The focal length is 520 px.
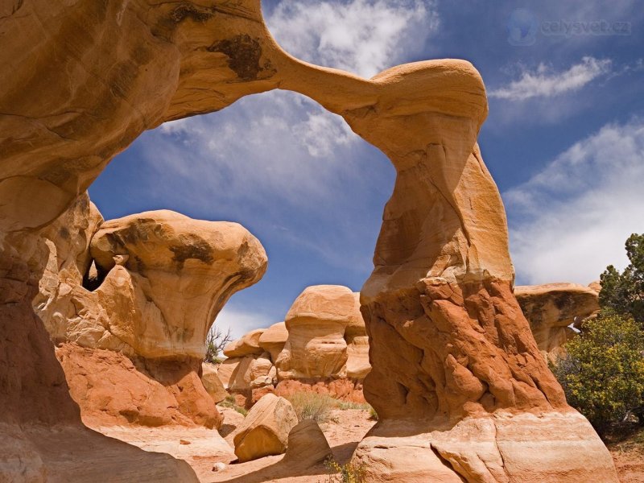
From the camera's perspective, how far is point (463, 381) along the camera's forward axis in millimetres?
7125

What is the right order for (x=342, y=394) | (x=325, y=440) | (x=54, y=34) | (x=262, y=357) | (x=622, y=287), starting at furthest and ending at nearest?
(x=262, y=357)
(x=342, y=394)
(x=622, y=287)
(x=325, y=440)
(x=54, y=34)

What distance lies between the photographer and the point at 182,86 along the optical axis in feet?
22.8

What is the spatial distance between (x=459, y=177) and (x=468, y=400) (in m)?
3.40

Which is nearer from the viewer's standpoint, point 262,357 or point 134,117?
point 134,117

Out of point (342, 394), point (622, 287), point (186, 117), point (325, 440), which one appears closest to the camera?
point (186, 117)

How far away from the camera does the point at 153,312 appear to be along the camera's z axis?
11922mm

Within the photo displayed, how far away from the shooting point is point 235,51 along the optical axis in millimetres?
6516

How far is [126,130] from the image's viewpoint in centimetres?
567

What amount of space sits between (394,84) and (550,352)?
16.6 meters

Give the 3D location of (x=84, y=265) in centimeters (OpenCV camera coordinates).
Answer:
(-515, 51, 1130)

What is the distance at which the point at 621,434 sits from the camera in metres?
10.3

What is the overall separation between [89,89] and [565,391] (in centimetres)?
1121

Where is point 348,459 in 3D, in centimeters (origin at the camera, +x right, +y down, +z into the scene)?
(46, 368, 883)

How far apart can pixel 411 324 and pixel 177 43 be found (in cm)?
505

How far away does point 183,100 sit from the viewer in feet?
23.9

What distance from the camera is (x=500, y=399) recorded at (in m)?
7.03

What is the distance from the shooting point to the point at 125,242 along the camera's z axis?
1159 cm

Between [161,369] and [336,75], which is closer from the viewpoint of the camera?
[336,75]

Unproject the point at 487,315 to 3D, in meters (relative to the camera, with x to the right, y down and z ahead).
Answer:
(2.42, 1.08, 7.62)

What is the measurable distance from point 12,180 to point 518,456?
6.53 metres

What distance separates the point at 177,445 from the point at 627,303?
14577 mm

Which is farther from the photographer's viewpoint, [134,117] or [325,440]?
[325,440]
